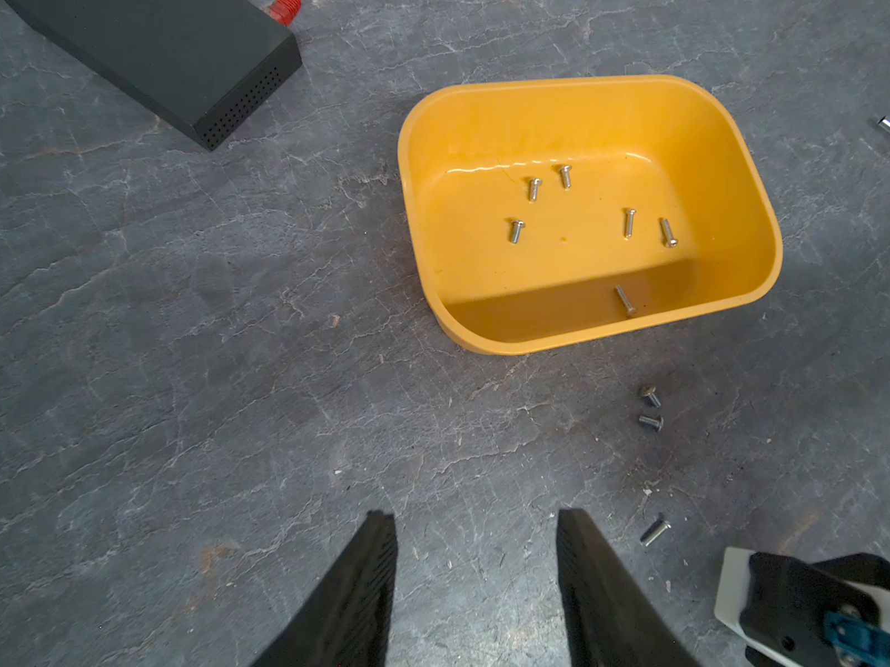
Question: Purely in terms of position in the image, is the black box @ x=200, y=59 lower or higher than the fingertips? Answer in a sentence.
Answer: The black box @ x=200, y=59 is higher in the image.

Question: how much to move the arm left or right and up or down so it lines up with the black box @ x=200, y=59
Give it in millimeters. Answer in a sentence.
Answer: The alignment correction needed for the black box @ x=200, y=59 in the end effector's frame is 183 mm to the left and 124 mm up.

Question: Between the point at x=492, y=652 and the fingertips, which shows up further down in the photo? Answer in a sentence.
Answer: In the photo, the point at x=492, y=652 appears further down.

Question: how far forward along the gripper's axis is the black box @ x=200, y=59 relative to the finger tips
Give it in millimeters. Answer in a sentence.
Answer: To be level with the black box @ x=200, y=59, the gripper must still advance 239 mm.

